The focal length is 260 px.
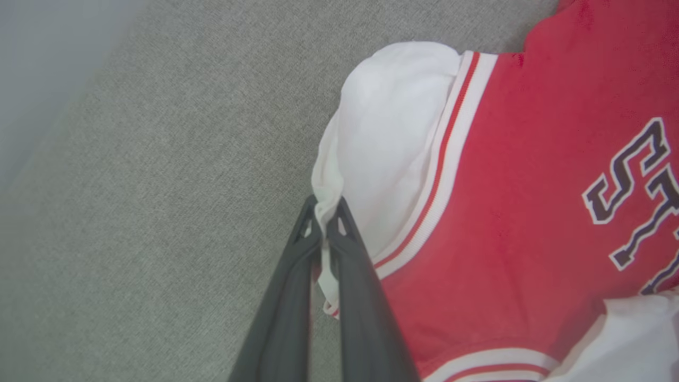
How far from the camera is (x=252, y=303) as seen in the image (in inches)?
6.38

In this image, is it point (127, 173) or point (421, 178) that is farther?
point (127, 173)

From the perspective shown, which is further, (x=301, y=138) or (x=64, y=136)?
(x=64, y=136)

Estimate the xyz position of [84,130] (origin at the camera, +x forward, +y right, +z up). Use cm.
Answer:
(18.8, -19.3, 4.0)

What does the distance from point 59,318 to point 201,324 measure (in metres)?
0.116

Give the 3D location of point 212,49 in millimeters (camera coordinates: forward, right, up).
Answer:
(179, -88, 93)

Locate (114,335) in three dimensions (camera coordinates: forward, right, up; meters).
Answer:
(0.169, -0.154, -0.104)

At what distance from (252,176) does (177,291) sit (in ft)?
0.295

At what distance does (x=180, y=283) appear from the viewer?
0.167m

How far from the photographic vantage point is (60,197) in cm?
18.4

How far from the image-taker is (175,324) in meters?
0.166

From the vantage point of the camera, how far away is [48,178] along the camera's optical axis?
0.188 meters

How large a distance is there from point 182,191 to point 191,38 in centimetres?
11.0

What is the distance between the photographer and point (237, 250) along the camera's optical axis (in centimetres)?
16.5

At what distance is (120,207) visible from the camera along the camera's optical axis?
0.577 feet

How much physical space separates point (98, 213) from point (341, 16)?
217 millimetres

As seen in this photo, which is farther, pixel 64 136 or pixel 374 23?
pixel 64 136

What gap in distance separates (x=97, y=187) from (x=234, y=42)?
0.467ft

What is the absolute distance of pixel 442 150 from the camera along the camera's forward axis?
154 mm

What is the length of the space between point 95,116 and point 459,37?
26.4cm

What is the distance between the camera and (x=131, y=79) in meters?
0.187
